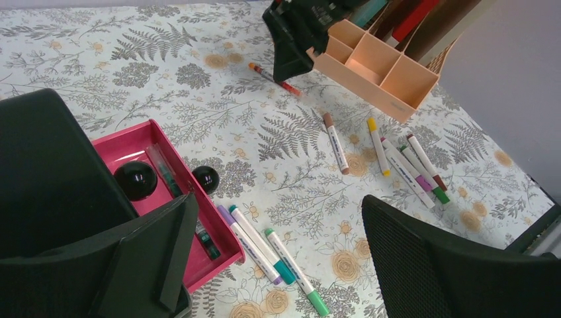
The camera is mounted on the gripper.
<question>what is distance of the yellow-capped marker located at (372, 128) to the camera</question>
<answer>Approximately 53.1cm</answer>
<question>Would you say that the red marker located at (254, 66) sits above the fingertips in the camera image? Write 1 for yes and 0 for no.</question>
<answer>1</answer>
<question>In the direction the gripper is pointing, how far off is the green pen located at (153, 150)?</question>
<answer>Approximately 12.7cm</answer>
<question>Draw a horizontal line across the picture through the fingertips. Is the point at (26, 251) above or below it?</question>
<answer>Below</answer>
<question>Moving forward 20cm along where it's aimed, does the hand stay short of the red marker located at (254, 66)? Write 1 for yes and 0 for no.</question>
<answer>1</answer>
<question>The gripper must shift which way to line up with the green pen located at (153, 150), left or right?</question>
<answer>Left</answer>
